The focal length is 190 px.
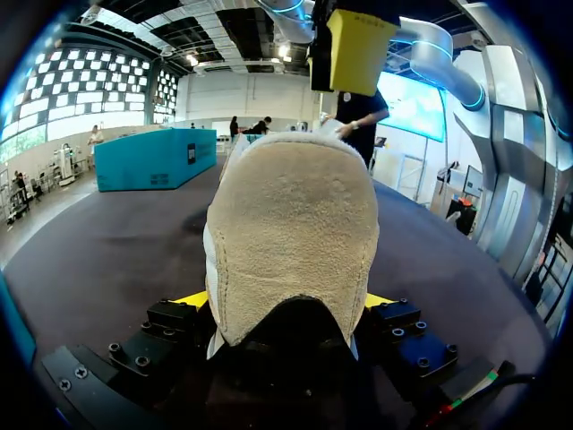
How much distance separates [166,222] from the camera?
0.778ft

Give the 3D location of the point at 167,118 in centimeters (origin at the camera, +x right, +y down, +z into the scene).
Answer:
(-426.6, -366.4, 520.9)

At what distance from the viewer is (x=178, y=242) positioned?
0.198m

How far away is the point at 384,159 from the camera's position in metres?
3.578

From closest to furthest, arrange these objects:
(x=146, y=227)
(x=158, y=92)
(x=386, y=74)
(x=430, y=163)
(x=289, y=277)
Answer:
(x=289, y=277) < (x=146, y=227) < (x=386, y=74) < (x=430, y=163) < (x=158, y=92)

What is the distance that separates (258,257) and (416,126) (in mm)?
2215

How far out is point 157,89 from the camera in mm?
4227

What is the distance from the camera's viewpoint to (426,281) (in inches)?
6.33

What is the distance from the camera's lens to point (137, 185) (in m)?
0.357

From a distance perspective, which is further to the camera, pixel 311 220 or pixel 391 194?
pixel 391 194

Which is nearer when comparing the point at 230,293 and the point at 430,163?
the point at 230,293

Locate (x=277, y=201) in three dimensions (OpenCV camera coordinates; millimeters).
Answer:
(-3, -7, 68)

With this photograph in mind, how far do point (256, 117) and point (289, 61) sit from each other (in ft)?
7.751

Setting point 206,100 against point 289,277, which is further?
point 206,100

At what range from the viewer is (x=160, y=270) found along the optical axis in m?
0.150

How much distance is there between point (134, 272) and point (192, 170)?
395 millimetres

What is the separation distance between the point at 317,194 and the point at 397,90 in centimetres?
222.1

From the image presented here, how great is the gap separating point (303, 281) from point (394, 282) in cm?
14.6

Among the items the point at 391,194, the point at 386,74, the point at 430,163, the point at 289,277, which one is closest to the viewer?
the point at 289,277

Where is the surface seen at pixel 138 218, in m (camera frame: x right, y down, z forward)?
(-0.236, -0.002, 0.238)

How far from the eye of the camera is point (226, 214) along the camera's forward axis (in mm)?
71

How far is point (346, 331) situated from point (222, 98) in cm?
727.8

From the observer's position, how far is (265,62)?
4.507m
